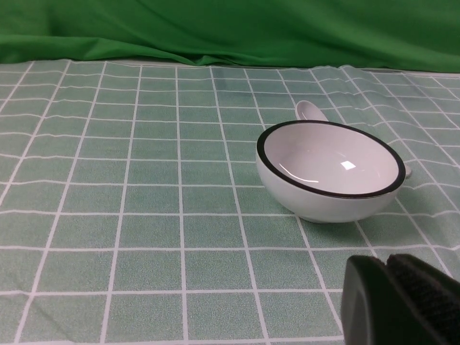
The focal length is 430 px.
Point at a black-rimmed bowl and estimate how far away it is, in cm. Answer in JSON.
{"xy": [328, 170], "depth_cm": 37.8}
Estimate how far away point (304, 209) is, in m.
0.317
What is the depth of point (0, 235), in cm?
32.2
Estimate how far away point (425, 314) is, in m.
0.090
